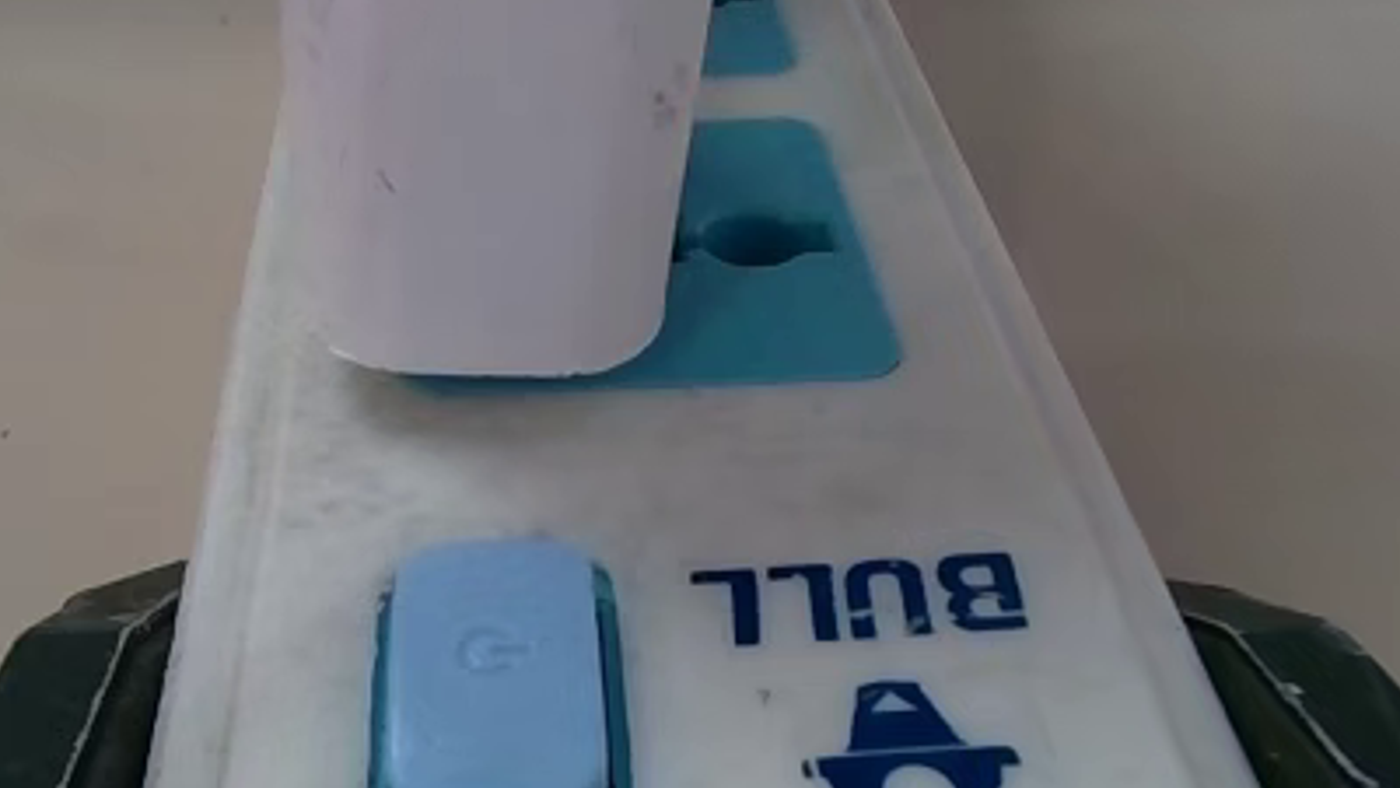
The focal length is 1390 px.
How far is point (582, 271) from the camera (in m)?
0.083
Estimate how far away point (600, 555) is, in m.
0.079
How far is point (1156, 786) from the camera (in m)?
0.066
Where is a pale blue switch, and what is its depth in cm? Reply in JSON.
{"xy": [491, 702], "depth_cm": 6.9}
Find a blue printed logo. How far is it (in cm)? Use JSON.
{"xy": [887, 597], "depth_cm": 7.6}
